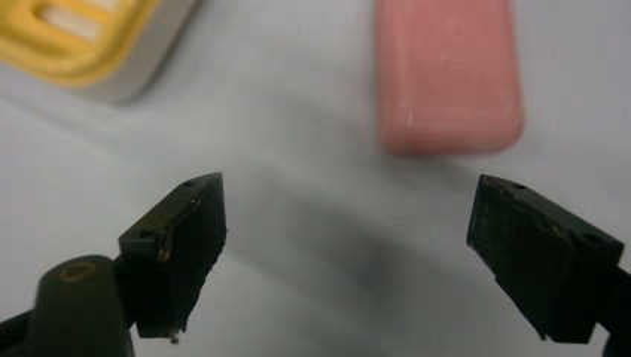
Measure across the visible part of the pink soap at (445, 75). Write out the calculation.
True span ~ 5.4 cm
Opposite edges: (378, 78), (516, 73)
Span in pixels = sqrt((516 - 378)**2 + (78 - 73)**2) = 138 px
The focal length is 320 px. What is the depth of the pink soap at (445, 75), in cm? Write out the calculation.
Distance = focal length * true span / span in pixels = 320 * 5.4 / 138 = 12.5 cm
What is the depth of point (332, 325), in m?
0.13
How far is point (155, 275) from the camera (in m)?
0.06
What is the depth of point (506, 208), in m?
0.08
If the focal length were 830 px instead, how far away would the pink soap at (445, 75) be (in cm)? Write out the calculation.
Distance = focal length * true span / span in pixels = 830 * 5.4 / 138 = 32.5 cm
